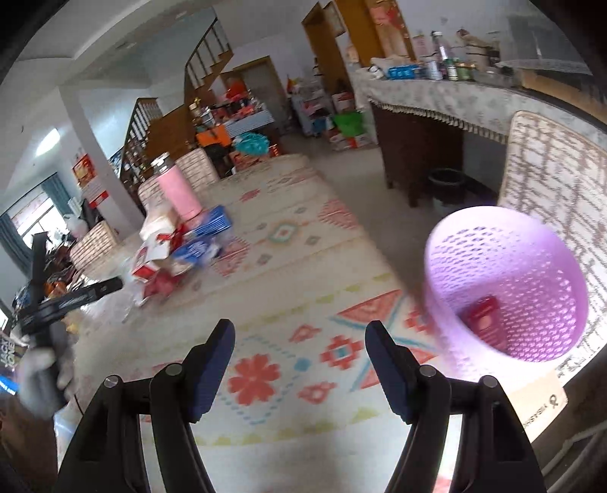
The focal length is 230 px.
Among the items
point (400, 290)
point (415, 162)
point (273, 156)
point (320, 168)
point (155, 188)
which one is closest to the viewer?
point (400, 290)

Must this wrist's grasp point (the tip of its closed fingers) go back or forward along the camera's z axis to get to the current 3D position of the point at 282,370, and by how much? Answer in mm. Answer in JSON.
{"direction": "forward", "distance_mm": 64}

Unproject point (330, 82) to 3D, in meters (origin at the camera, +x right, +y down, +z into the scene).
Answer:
(0.497, -2.868, 2.899)

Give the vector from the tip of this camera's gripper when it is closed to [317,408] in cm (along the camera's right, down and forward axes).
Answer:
(1.3, 8.0, 2.9)

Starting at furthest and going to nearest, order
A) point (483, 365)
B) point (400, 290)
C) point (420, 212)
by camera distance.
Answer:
point (420, 212) → point (400, 290) → point (483, 365)

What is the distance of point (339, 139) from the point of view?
2.70 metres

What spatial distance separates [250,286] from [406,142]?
1.35m

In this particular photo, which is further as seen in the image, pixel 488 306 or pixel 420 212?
pixel 420 212

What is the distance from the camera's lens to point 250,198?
49.5 centimetres

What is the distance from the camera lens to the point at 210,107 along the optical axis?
8.294 feet

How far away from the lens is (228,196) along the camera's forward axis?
56.6cm

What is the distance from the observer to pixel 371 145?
256.8 centimetres

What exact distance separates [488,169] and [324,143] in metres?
2.52

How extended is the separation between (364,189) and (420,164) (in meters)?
0.63

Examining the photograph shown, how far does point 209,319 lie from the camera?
27.0 centimetres

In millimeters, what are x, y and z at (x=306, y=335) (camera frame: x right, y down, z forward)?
(6, 69, 213)

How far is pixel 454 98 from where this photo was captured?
1.960 feet

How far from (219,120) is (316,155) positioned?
4.602 ft

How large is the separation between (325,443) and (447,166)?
1.73m

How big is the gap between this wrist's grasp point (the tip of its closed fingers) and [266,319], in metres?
0.12

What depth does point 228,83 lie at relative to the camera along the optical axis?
3.25 metres

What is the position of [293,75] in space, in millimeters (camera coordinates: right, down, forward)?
(-123, -3750, 3586)

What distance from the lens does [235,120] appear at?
2.48 m

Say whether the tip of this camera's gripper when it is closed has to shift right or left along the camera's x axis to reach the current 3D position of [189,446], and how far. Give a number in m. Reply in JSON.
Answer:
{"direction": "left", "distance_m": 0.030}

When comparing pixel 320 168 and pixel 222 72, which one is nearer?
pixel 320 168

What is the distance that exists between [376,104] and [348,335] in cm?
152.8
